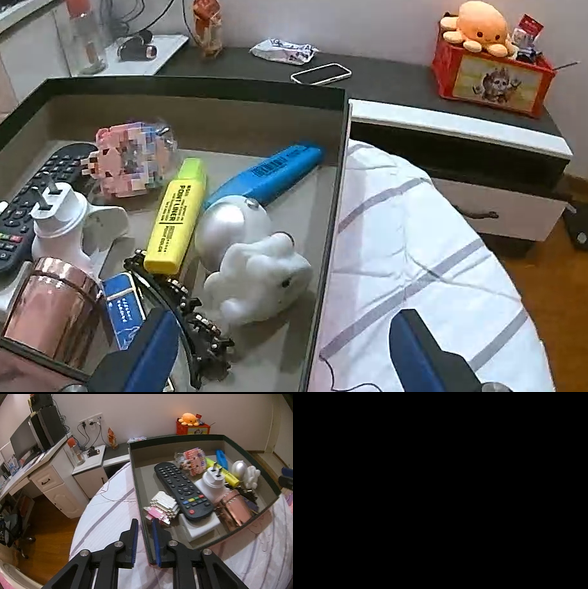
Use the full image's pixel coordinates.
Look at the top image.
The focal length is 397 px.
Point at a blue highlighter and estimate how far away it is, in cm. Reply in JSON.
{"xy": [269, 172], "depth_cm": 27.2}
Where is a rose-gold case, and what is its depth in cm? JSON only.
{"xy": [52, 309], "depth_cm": 17.2}
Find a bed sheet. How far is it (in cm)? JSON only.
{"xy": [417, 289], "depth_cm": 22.4}
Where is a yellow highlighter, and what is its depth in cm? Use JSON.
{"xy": [174, 217], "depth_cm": 23.6}
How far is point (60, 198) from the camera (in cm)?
20.0
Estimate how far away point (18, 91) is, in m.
0.843
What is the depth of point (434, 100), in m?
0.980
